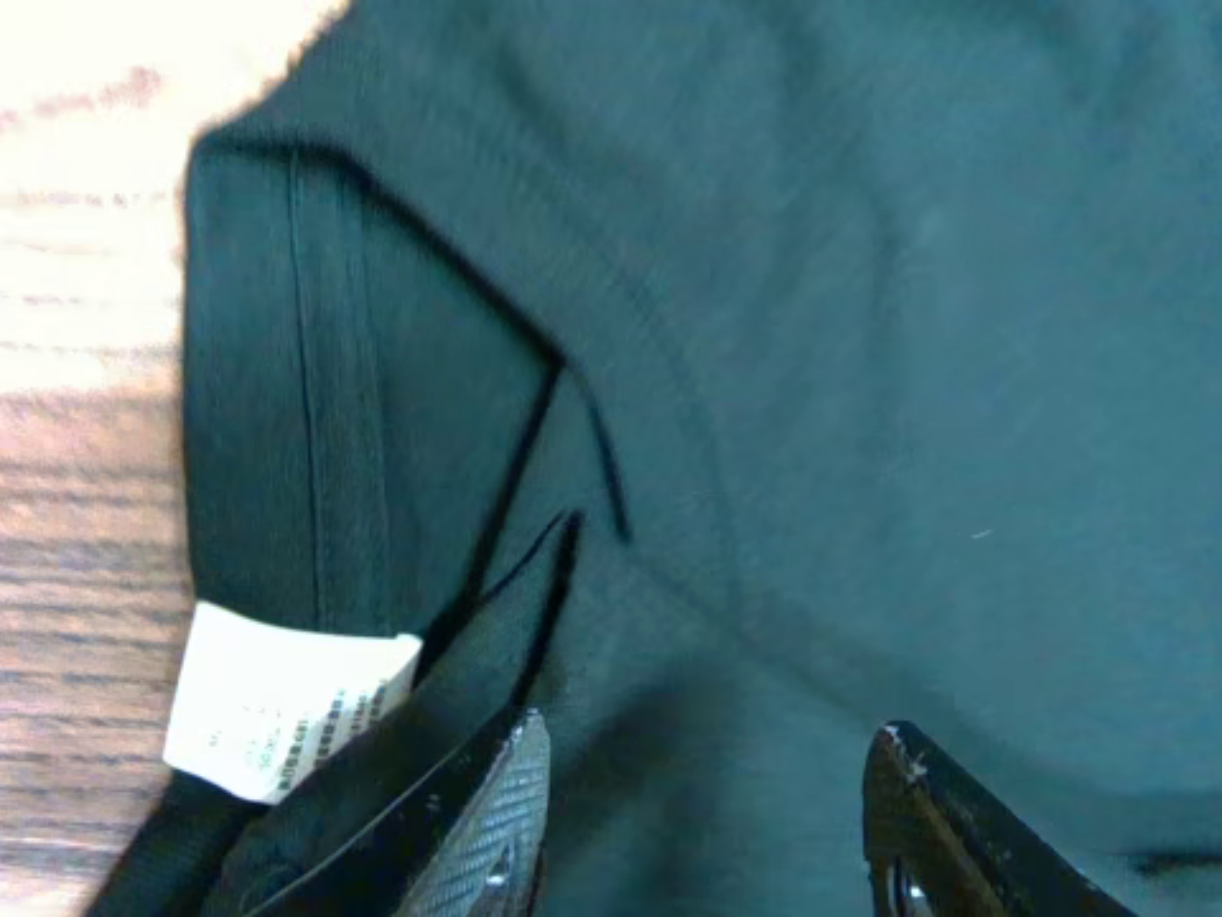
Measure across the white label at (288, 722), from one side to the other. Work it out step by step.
Real size: about 2.6 cm
Edges: (275, 802), (303, 633)
Size in the image = sqrt((303 - 275)^2 + (802 - 633)^2) = 171 px
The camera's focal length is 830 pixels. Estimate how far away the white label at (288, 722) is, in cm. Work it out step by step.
Distance = focal length * real size / size in the image = 830 * 2.6 / 171 = 12.6 cm
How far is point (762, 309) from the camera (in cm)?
17.3
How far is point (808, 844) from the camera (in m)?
0.160
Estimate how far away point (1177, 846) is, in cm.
19.7
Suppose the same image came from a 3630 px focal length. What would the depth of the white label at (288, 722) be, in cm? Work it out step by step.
Distance = focal length * real size / size in the image = 3630 * 2.6 / 171 = 55.2 cm
